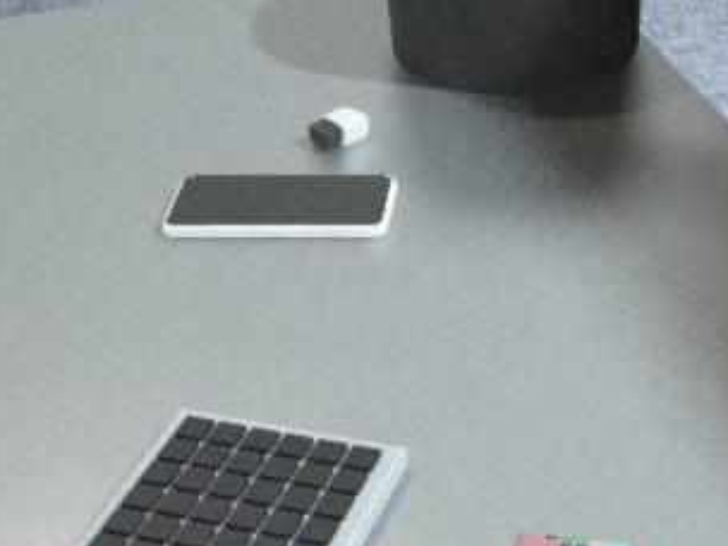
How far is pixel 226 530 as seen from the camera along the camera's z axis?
0.832 m

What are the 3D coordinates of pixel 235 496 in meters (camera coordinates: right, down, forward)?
(-0.063, 0.111, 0.853)

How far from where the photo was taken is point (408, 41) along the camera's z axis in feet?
4.144

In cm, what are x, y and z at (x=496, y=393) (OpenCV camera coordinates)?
(7.3, 6.7, 93.3)

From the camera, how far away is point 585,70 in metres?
1.236

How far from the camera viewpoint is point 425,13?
122.9cm

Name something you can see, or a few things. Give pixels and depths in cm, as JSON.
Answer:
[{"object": "plug", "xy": [338, 128], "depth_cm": 118.1}, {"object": "phone", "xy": [281, 207], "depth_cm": 110.8}]

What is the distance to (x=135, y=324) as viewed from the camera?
3.349ft

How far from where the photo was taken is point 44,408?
0.958 m

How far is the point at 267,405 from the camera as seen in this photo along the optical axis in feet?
3.091

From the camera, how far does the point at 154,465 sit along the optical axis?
87.9cm
